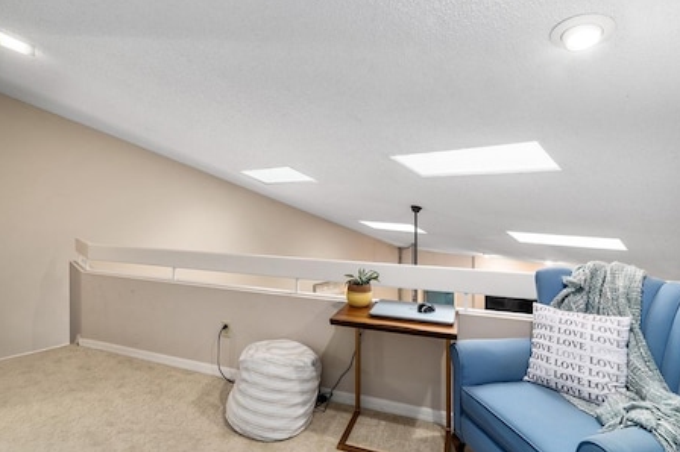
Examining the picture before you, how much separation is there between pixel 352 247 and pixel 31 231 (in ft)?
18.3

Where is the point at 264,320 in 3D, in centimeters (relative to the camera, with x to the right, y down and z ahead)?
(-52, 63, 288)

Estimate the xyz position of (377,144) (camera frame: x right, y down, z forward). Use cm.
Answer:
(27, -61, 308)

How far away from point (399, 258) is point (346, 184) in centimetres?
569

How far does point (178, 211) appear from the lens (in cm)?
545

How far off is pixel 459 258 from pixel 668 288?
767 cm

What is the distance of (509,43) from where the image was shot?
5.53 ft

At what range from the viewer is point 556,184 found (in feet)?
10.2

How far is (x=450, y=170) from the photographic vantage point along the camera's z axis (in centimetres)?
344

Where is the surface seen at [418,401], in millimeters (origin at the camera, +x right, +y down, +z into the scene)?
(443, 998, 2511)

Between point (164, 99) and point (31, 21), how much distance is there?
3.07ft

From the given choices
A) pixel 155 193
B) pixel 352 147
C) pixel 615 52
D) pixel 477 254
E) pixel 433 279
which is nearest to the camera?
pixel 615 52

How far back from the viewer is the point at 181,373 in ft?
10.2

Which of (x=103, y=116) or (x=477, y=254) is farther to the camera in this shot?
(x=477, y=254)

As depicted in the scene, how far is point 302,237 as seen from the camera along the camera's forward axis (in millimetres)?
7349

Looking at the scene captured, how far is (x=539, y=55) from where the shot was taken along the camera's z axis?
67.9 inches

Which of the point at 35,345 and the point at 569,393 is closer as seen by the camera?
the point at 569,393

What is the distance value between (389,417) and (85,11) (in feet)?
9.15

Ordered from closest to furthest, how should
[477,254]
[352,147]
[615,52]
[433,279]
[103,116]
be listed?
[615,52]
[433,279]
[352,147]
[103,116]
[477,254]

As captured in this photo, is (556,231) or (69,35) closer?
(69,35)

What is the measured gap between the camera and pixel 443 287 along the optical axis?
2.35 meters

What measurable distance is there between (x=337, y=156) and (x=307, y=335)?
1526 millimetres

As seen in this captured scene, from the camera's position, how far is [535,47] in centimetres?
168
